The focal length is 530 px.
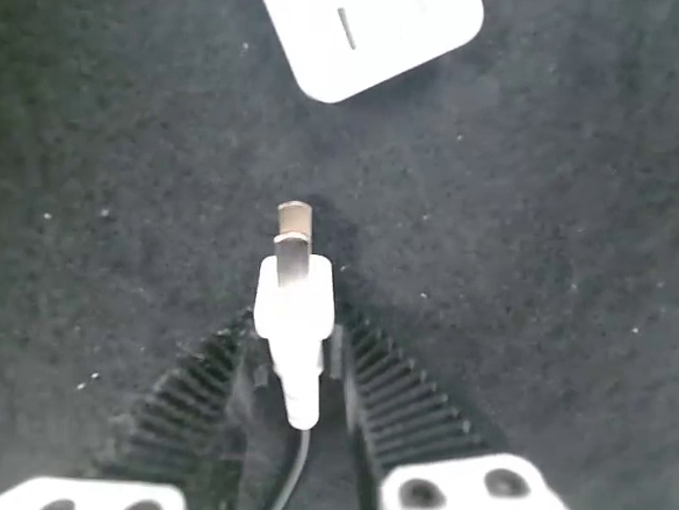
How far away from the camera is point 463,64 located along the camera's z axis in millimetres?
101

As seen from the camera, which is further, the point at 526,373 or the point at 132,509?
the point at 526,373

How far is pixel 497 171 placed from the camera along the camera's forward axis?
0.11 meters

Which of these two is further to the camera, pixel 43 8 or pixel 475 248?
pixel 475 248

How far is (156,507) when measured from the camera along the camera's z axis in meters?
0.07

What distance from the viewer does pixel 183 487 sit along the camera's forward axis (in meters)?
0.08

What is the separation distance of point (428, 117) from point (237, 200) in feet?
0.14

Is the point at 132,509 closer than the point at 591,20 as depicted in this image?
Yes

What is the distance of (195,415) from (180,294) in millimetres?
30

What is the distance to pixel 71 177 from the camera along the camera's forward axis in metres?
0.10

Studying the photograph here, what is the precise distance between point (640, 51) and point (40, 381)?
0.14 m

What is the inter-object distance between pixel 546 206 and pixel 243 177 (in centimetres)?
6.4

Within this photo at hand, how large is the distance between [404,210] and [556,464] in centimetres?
8.1

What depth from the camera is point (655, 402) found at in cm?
13.6

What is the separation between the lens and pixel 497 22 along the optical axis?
0.10 m

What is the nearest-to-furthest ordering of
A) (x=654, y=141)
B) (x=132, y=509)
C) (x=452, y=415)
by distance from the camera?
(x=132, y=509), (x=452, y=415), (x=654, y=141)

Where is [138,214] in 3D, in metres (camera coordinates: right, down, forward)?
(-0.040, -0.008, 0.104)

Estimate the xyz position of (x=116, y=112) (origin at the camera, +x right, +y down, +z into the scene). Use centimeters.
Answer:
(-4.2, -2.7, 9.7)

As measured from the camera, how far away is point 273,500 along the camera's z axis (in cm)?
13.2

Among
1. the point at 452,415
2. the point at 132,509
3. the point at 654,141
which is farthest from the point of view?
the point at 654,141

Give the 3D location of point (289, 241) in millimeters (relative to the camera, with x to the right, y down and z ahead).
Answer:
(-9, -2, 94)

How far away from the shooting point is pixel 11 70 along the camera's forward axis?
9.3cm

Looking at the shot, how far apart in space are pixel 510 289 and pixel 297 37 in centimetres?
7.2
